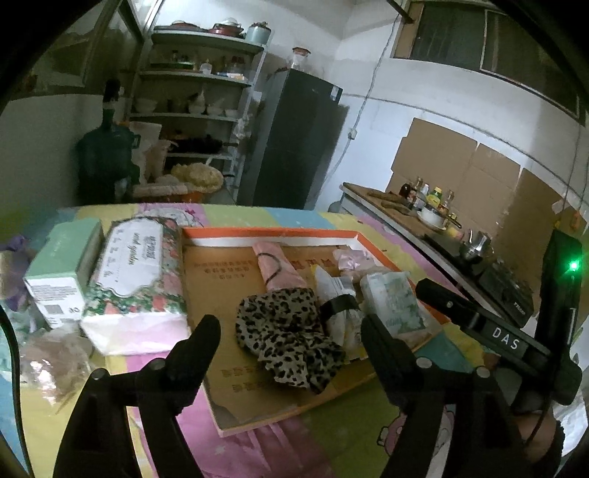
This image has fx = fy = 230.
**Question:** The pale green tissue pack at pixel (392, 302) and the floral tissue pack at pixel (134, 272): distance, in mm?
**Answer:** ~239 mm

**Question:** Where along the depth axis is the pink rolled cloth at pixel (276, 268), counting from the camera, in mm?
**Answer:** ~258 mm

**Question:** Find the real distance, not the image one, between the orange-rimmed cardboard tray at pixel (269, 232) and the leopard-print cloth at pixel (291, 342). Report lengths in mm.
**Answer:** ~178 mm

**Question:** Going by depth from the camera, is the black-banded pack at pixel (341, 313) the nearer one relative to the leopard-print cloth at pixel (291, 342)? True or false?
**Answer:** false

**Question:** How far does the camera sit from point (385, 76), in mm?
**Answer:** ~1365 mm

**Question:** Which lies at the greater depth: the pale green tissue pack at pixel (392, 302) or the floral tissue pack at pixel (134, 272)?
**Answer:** the pale green tissue pack

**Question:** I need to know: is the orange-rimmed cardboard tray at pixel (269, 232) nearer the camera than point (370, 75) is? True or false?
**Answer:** true

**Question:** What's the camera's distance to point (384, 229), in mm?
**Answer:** ~571 mm

